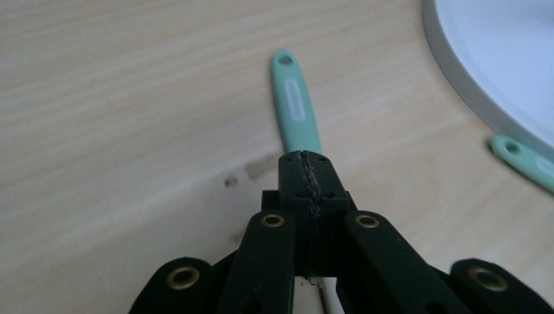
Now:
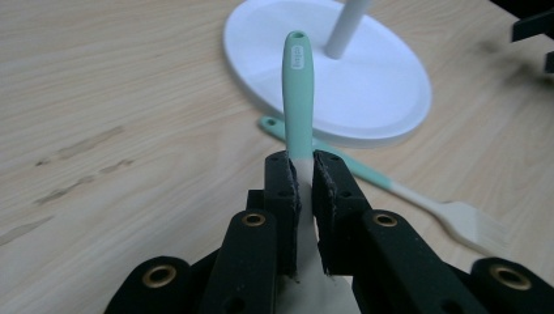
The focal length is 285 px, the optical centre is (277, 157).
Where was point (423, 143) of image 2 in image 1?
out of view
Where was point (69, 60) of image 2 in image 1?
[243, 35]
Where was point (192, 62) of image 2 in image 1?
[389, 41]
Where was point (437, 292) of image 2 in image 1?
on the gripper
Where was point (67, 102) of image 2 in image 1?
[248, 96]
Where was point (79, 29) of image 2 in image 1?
out of view
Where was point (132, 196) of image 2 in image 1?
hidden
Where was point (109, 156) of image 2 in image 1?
hidden
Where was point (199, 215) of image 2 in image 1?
hidden
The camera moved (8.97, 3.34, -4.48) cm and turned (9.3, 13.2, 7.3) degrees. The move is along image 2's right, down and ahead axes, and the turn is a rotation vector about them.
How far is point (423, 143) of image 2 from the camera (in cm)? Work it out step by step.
Same point in image 1: out of view, so can't triangulate
Depth ≈ 25.4 cm
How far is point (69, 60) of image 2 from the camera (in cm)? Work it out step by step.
Same point in image 1: (243, 35)
Lens distortion: small
With the camera's turn undone = (243, 35) rotated by (-9.3, -13.2, -7.3) degrees = (164, 91)
Parallax in x = 164 - 69 = 95 px
Pixels from centre = 164 - 277 = -113 px
Depth = (focal length × move right - pixels from centre × move ahead) / parallax = (285 × 8.97 - (-113) × (-4.48)) / 95 = (2556.45 - 506.24) / 95 = 2050.21 / 95 = 21.6 cm
